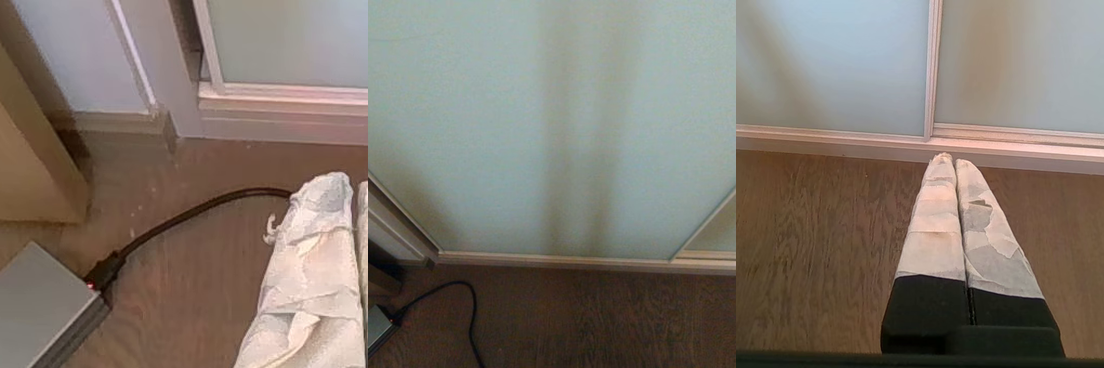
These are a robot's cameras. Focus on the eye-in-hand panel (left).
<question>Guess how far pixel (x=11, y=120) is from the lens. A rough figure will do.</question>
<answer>62 centimeters</answer>
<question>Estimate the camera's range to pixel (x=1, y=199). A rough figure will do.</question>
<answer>77 centimeters</answer>
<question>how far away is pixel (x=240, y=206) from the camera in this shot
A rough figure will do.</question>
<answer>79 centimeters</answer>
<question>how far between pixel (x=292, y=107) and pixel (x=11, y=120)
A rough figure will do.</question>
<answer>31 centimeters</answer>
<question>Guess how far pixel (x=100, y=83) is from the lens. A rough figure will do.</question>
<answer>75 centimeters</answer>
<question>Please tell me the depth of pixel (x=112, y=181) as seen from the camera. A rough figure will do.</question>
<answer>84 centimeters</answer>
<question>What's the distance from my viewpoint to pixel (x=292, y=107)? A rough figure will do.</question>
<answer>78 centimeters</answer>
